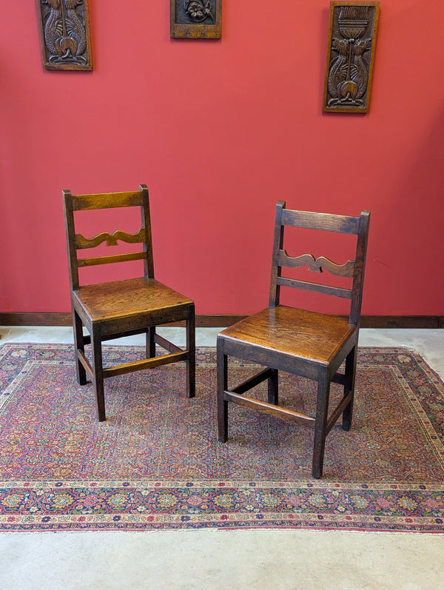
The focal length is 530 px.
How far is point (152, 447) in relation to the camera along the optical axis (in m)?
2.26

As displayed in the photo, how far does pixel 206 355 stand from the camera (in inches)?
121

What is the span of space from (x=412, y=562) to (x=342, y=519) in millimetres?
261

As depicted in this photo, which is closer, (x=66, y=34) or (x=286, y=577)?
(x=286, y=577)

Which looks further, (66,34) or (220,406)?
(66,34)

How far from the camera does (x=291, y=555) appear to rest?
1.73m

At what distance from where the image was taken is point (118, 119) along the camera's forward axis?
310 centimetres

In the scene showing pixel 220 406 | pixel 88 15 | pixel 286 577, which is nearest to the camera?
pixel 286 577

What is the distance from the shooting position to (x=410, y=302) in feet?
11.3

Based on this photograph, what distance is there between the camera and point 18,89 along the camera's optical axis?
3051 millimetres

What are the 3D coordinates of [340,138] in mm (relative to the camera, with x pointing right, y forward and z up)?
(698, 3137, 923)

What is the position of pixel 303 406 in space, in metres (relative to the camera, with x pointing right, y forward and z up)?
(0.40, 2.57, -0.54)

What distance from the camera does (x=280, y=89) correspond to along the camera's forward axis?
3.05 m

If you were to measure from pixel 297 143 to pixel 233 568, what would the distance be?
2333 mm

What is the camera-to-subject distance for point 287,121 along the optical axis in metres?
3.11

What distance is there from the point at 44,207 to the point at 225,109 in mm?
1246

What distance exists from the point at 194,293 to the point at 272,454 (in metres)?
1.46

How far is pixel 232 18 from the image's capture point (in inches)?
115

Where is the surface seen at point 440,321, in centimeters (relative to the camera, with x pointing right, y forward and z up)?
(143, 348, -17)

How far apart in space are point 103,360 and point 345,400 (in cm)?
140

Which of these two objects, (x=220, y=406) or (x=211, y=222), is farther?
(x=211, y=222)

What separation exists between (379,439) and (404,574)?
71 cm

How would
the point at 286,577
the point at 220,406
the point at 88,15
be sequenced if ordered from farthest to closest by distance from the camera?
the point at 88,15 → the point at 220,406 → the point at 286,577
